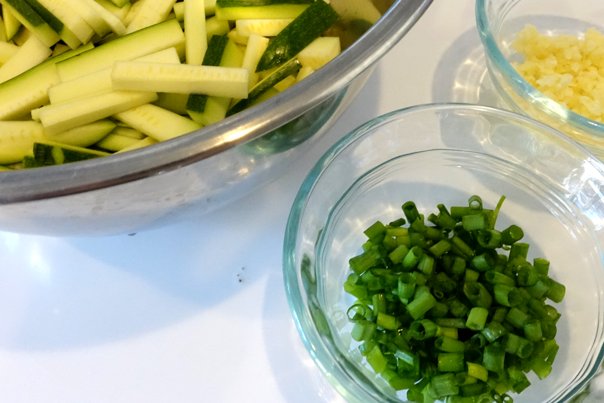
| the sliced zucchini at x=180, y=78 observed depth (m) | 0.219 |
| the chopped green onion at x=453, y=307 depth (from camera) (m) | 0.210 |
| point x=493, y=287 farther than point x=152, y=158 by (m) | 0.051 |
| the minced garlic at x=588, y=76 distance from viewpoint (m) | 0.257 |
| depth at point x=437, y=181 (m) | 0.257 |
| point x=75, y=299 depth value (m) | 0.236 |
